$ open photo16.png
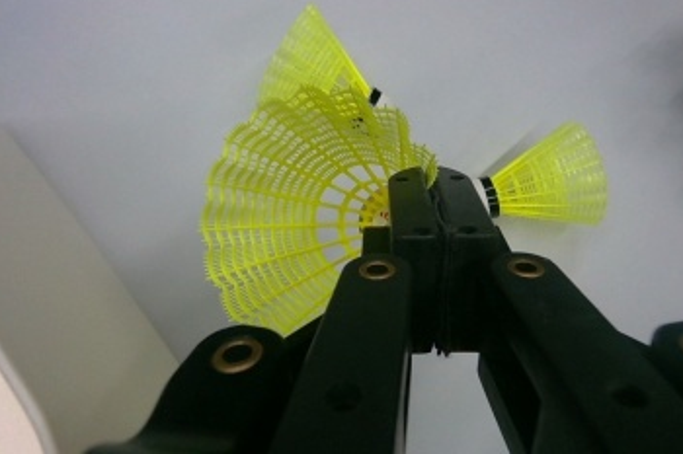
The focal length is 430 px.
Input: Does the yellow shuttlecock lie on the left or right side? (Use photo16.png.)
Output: right
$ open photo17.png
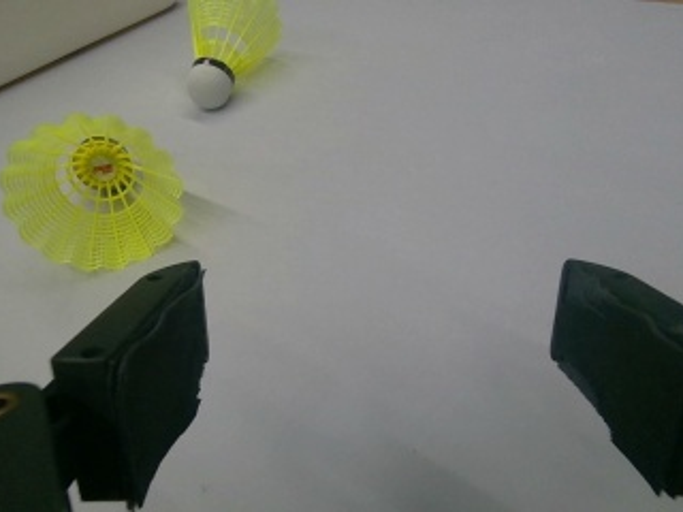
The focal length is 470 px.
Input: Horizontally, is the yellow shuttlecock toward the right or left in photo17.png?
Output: left
